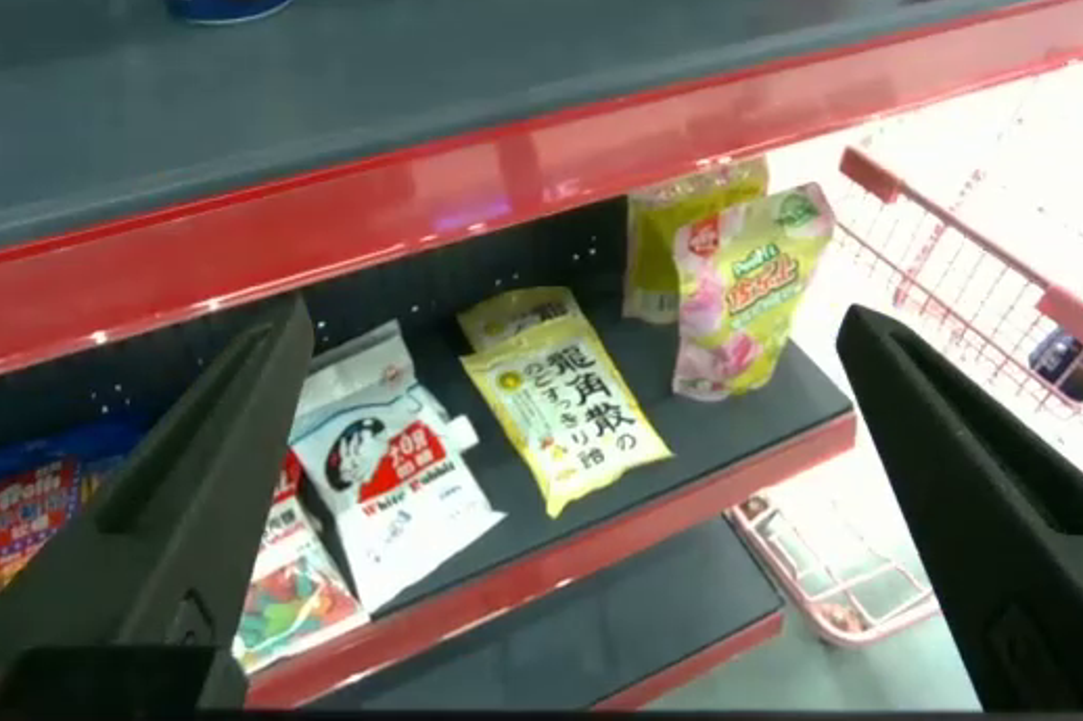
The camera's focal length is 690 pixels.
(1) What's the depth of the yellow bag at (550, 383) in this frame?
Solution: approx. 675 mm
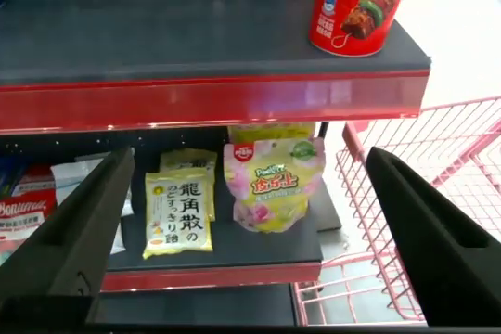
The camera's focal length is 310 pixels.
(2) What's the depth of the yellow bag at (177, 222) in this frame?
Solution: approx. 597 mm
